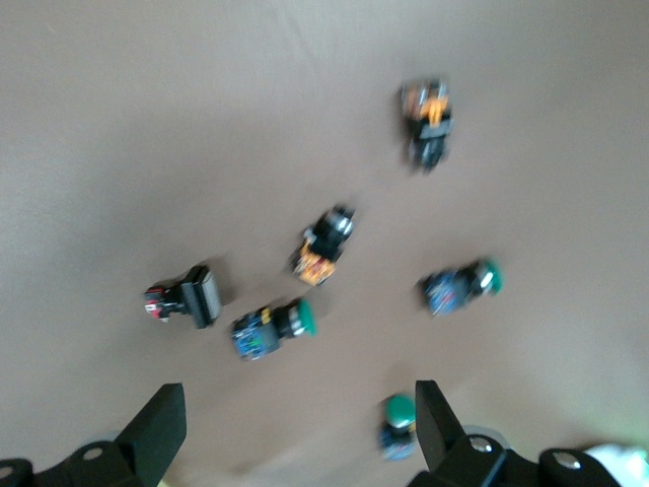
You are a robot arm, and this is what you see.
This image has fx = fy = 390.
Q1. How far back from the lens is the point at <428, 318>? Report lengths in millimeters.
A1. 439 mm

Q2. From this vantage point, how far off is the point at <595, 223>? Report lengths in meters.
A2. 0.437 m

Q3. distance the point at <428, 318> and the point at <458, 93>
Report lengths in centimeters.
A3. 23.5 cm

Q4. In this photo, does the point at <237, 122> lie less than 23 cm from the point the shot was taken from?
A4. No

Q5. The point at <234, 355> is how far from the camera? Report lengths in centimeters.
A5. 40.7 cm

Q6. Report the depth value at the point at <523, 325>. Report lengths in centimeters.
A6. 47.2 cm

